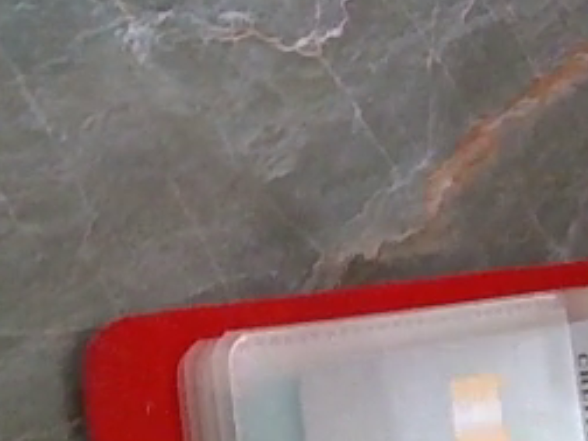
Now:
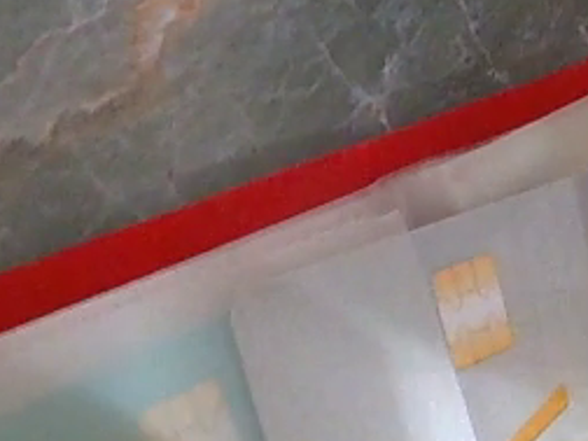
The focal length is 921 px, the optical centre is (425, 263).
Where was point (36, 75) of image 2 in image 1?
[372, 216]
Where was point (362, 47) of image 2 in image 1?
[556, 213]
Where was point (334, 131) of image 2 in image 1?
[536, 268]
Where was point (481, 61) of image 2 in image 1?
out of view
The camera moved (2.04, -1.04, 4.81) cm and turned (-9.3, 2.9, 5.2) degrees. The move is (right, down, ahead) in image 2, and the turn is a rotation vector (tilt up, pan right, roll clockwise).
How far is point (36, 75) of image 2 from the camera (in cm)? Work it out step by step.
Same point in image 1: (372, 216)
Lens distortion: small
With the camera's turn undone = (372, 216) rotated by (9.3, -2.9, -5.2) degrees = (312, 70)
Disparity in x = 312 − 36 = 276 px
Pixels from centre = 312 − 425 = -113 px
Depth = (focal length × move right − pixels from centre × move ahead) ÷ disparity = (921 × 2.04 − (-113) × 4.81) ÷ 276 = (1878.84 − (-543.53)) ÷ 276 = 2422.37 ÷ 276 = 8.8 cm
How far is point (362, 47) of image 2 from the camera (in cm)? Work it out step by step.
Same point in image 1: (556, 213)
Lens distortion: small
With the camera's turn undone = (556, 213) rotated by (9.3, -2.9, -5.2) degrees = (499, 51)
Disparity in x = 499 − 362 = 137 px
Pixels from centre = 499 − 425 = 74 px
Depth = (focal length × move right − pixels from centre × move ahead) ÷ disparity = (921 × 2.04 − 74 × 4.81) ÷ 137 = (1878.84 − 355.94) ÷ 137 = 1522.9 ÷ 137 = 11.1 cm
